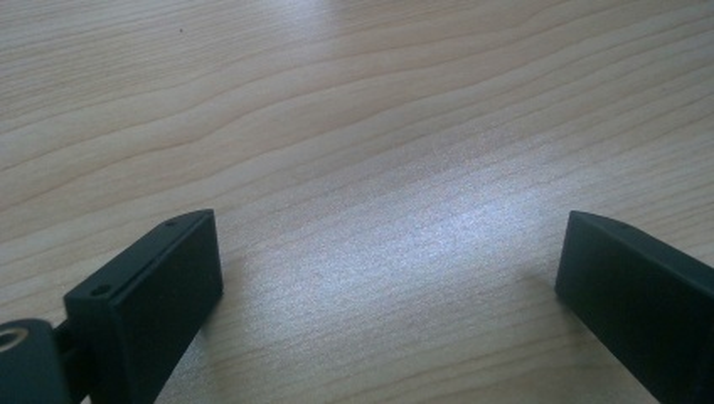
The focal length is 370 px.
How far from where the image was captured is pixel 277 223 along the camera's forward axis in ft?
0.36

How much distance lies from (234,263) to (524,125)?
4.11 inches

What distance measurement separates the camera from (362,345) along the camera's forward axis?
0.09 m

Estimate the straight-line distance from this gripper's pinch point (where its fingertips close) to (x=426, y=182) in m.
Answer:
0.02

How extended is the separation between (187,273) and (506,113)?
0.366 ft

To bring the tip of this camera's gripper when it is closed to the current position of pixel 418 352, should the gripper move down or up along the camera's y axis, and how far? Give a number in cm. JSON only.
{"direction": "down", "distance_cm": 3.2}

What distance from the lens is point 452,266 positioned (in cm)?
10.3

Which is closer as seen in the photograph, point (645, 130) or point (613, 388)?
point (613, 388)

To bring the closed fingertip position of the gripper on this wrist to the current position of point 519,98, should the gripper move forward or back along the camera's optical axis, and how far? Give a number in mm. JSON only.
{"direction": "forward", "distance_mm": 18}

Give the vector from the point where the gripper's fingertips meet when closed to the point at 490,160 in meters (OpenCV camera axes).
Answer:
(0.033, -0.020, 0.006)

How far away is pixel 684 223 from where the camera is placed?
10.8 cm

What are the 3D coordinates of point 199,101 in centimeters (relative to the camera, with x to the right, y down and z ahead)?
(-5.5, -3.5, 12.9)

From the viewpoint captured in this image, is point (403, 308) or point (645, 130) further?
point (645, 130)

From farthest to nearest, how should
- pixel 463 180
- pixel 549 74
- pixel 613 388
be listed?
pixel 549 74
pixel 463 180
pixel 613 388

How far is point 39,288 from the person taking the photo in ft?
0.33

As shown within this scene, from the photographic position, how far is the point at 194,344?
0.09m

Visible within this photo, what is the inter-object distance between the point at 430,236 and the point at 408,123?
0.136 feet

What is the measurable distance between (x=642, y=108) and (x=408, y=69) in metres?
0.08

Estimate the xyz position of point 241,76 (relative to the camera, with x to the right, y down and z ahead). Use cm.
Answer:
(-4.2, -4.6, 13.5)

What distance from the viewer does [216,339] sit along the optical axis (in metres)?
0.09

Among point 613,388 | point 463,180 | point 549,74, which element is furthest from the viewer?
point 549,74

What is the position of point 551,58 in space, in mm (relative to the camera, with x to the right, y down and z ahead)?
(76, -55, 139)

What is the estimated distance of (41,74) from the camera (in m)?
0.14

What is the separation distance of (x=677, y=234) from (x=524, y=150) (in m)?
0.05

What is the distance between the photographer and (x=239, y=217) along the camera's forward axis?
10.9 centimetres

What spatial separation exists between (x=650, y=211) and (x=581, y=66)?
61mm

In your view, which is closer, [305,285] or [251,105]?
[305,285]
